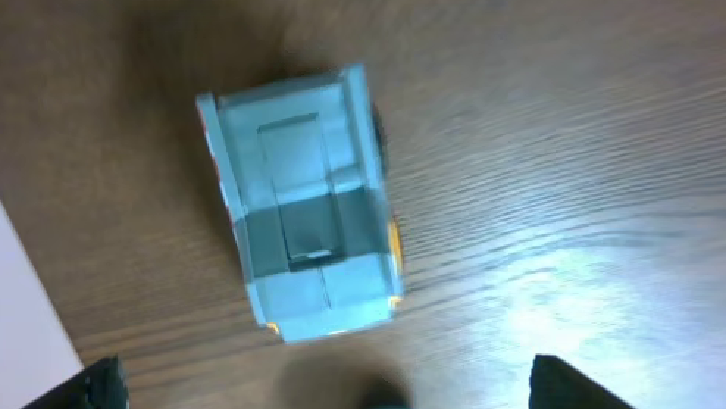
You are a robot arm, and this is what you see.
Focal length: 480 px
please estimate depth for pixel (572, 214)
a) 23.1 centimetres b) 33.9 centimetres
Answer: a) 23.1 centimetres
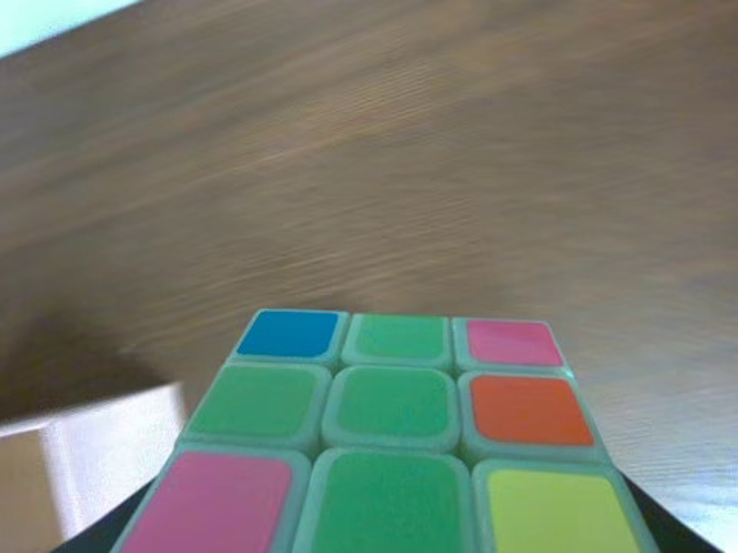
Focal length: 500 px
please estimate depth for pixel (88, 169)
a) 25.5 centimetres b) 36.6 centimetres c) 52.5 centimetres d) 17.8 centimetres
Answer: b) 36.6 centimetres
